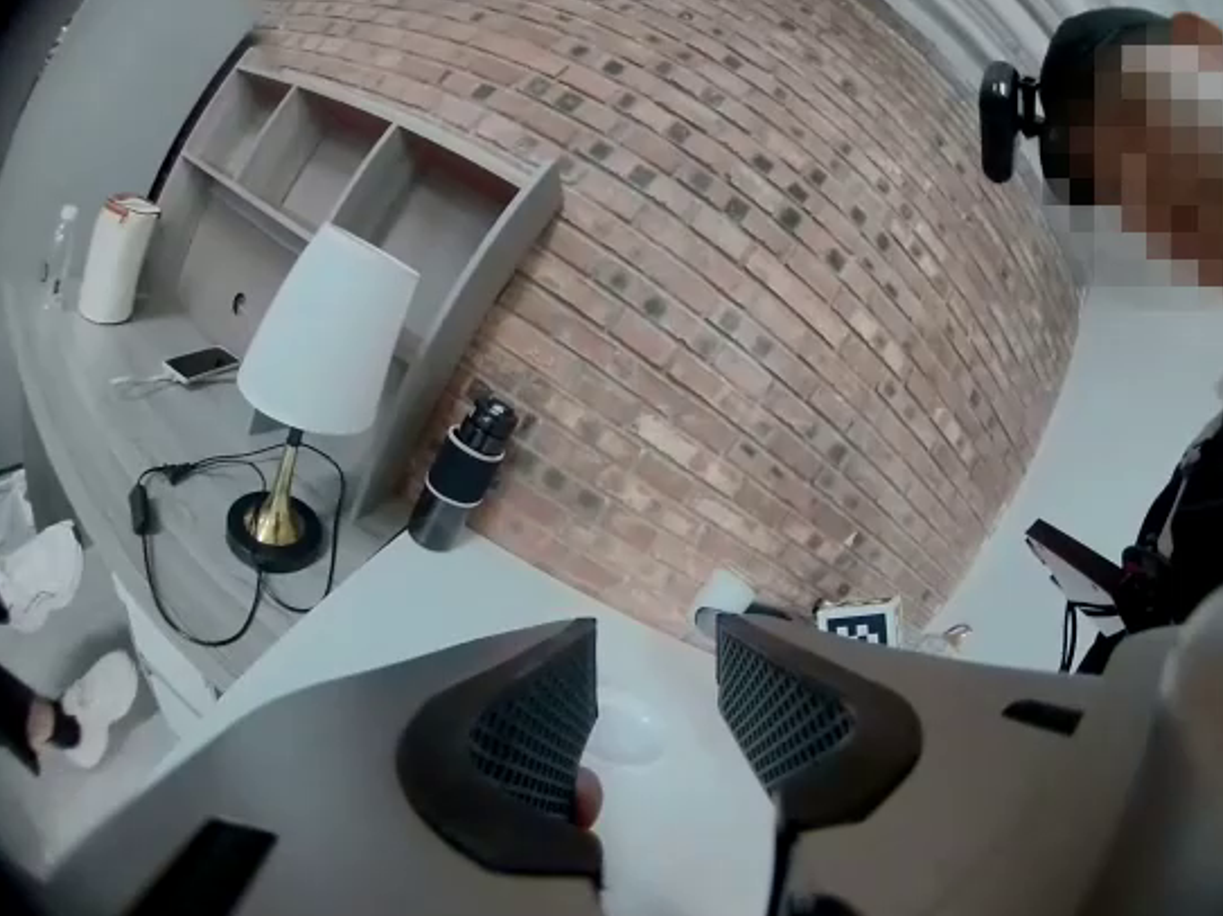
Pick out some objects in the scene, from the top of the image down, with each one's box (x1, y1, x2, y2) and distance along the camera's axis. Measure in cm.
- black water bottle: [408, 397, 519, 551]; 44.1 cm
- white cylindrical canister: [690, 569, 756, 638]; 33.7 cm

